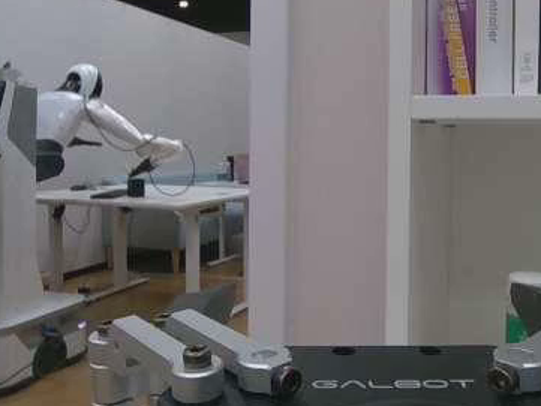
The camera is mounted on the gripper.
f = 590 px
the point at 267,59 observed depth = 74 centimeters.
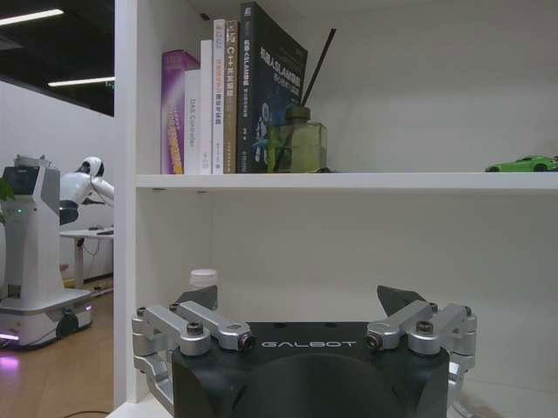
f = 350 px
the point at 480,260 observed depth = 58 centimeters.
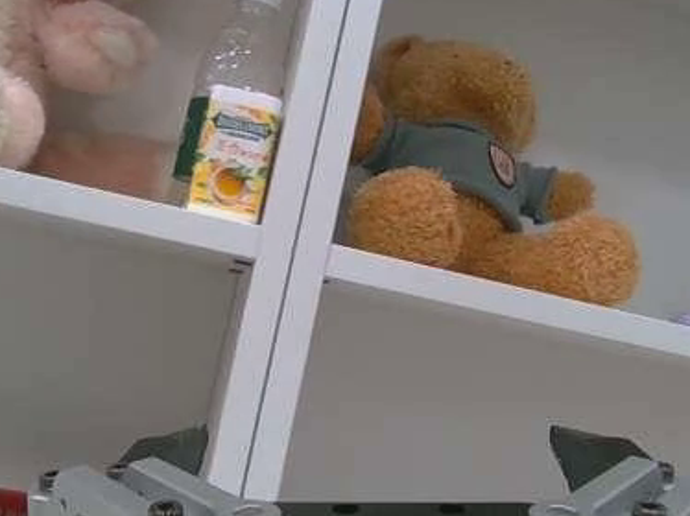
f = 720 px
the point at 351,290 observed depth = 45 centimeters.
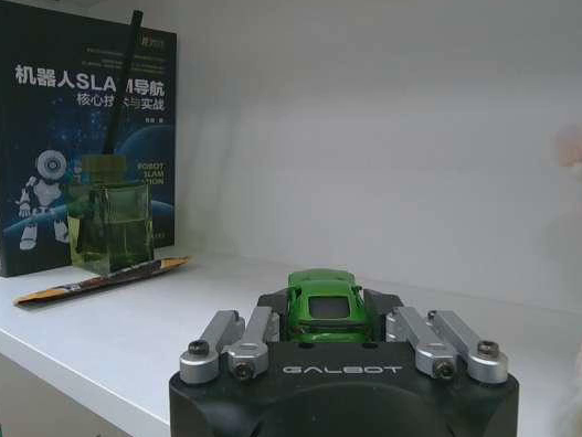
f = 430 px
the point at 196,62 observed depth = 49 centimeters.
